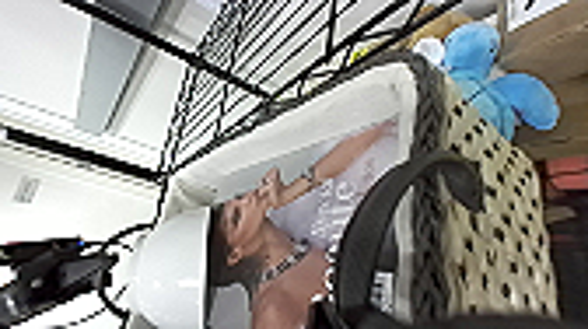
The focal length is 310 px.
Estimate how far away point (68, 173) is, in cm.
229.8
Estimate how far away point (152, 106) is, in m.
1.16
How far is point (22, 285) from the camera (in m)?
0.34
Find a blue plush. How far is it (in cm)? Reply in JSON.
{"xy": [512, 96], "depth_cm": 40.3}
